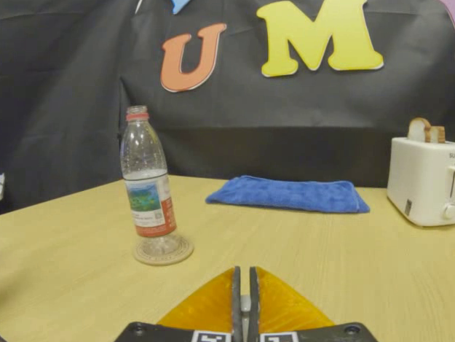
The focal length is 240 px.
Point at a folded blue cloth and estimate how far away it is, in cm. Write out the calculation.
Position in the image: (289, 195)
Opposite edges: (215, 190), (362, 198)
Size in the image = √((362 − 215)² + (198 − 190)²) = 147 px
Physical size ≈ 35.3 cm
Distance = focal length × physical size ÷ size in the image = 240 × 35.3 ÷ 147 = 57.6 cm
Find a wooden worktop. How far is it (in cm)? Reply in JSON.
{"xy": [378, 278], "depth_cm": 23.4}
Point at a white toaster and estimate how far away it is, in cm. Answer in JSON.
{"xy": [431, 180], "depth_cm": 31.7}
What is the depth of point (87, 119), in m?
1.000
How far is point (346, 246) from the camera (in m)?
0.324
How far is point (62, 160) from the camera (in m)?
0.946
